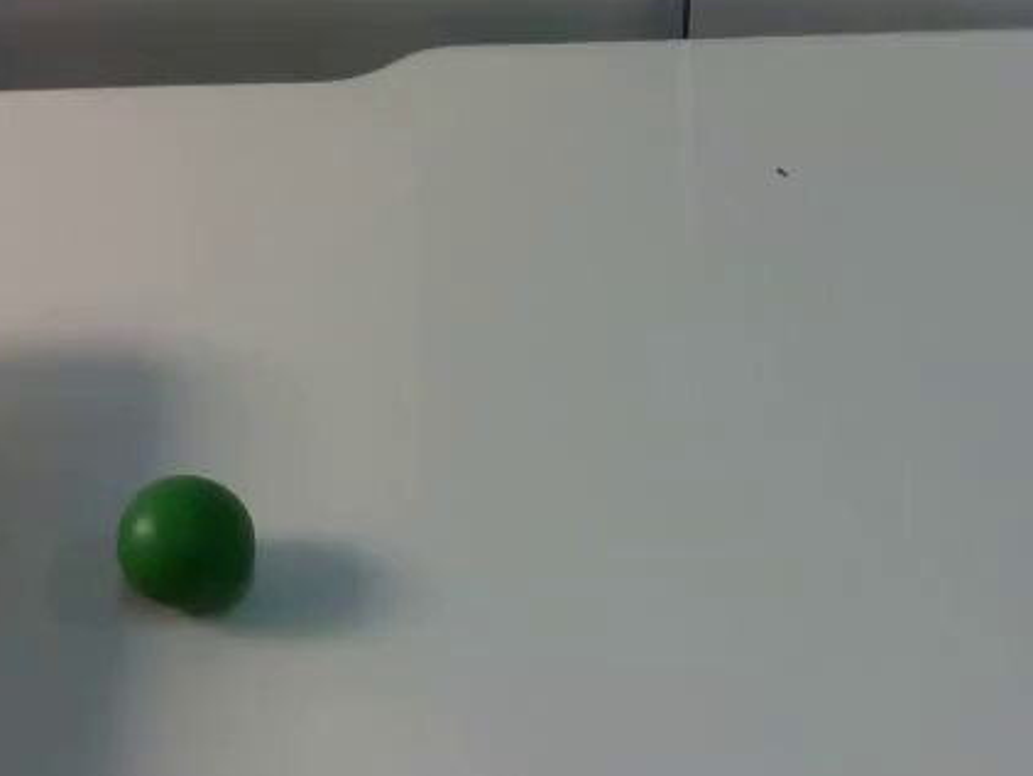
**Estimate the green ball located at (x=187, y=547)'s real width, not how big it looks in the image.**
Approx. 0.042 m.

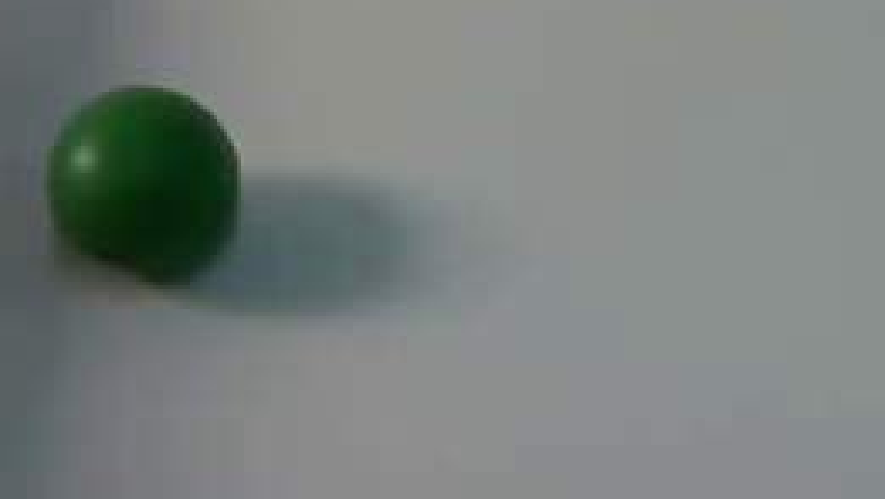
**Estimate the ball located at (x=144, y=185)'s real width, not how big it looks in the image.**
Approx. 0.041 m.

